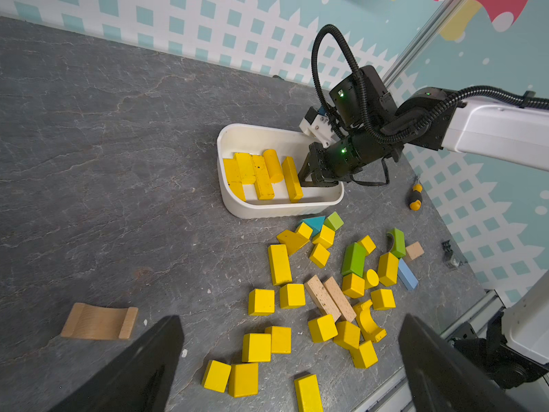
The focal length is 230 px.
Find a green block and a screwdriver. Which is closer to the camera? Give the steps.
Green block: pixel (355, 251), depth ≈ 45.2 cm
Screwdriver: pixel (415, 199), depth ≈ 65.7 cm
Depths: 45.2 < 65.7
Answer: green block
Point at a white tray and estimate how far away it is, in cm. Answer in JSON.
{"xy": [241, 138], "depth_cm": 42.4}
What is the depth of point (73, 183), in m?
0.314
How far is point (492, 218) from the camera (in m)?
0.651
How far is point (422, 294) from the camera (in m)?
0.524
